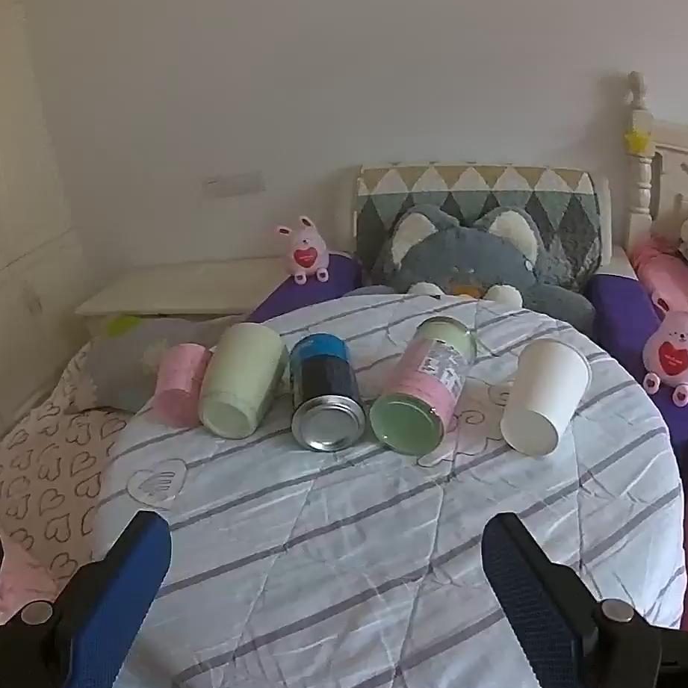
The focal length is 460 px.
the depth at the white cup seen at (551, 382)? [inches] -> approximately 13.7 inches
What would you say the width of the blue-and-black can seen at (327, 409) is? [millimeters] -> approximately 57 millimeters
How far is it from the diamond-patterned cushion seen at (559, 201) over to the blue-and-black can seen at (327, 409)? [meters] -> approximately 0.988 meters
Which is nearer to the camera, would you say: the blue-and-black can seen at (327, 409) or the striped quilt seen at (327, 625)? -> the striped quilt
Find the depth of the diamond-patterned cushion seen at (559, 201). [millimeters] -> approximately 987 millimeters
